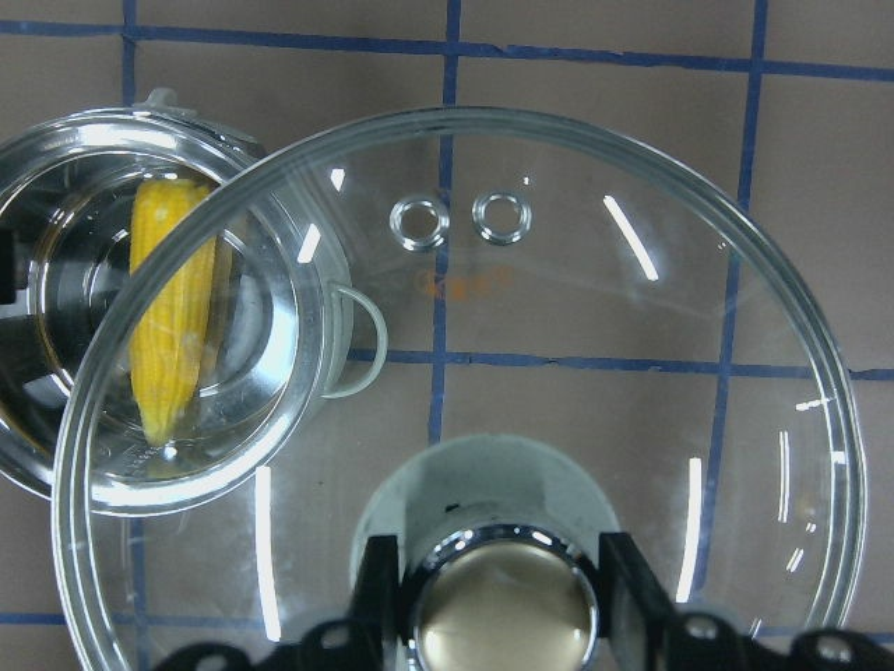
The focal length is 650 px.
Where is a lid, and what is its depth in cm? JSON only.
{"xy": [612, 359], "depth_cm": 52.8}
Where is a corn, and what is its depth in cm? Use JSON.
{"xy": [169, 336], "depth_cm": 38.6}
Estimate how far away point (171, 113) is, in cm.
38.8
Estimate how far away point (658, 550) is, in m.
0.553
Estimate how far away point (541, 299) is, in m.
0.520
